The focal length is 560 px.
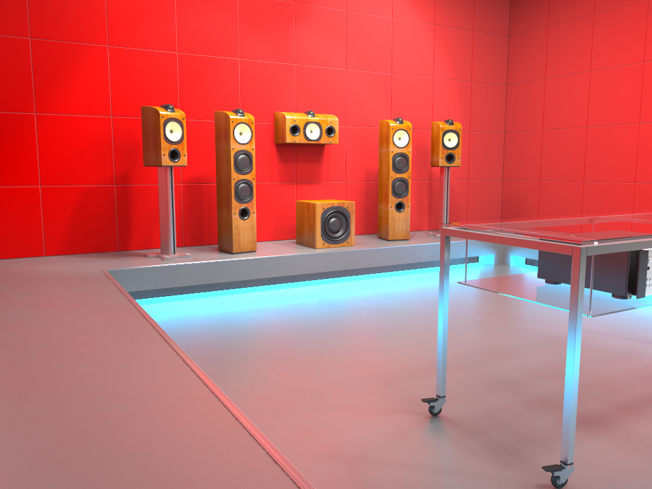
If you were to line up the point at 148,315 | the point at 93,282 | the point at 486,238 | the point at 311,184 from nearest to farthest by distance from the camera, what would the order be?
the point at 486,238 → the point at 148,315 → the point at 93,282 → the point at 311,184

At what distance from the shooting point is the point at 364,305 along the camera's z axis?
3641 millimetres

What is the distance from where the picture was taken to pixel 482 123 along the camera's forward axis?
5.90 m

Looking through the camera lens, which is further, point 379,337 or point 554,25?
point 554,25

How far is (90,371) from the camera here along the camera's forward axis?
1759 millimetres

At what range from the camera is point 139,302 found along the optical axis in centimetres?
371

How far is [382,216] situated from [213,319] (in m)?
2.12

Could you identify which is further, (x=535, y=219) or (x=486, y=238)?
(x=535, y=219)

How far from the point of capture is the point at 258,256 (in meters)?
4.00

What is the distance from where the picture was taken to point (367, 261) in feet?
14.6

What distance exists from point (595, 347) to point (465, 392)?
3.13ft

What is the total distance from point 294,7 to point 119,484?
4.37 m

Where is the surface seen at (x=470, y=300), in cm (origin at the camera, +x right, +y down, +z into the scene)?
(96, 38, 376)

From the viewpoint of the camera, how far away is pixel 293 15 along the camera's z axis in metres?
4.74

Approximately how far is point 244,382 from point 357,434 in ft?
2.08

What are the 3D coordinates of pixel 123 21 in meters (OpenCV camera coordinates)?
(-1.47, -1.62, 4.10)

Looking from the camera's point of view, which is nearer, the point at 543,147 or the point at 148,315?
the point at 148,315

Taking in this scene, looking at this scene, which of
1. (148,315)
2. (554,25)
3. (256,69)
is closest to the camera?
(148,315)

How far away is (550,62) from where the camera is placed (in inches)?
217

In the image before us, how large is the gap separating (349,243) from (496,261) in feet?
4.88

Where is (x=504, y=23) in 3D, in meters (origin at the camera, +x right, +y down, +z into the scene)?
(1.86, -2.30, 5.89)

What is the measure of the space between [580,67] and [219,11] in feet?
10.8

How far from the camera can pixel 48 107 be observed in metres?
3.94
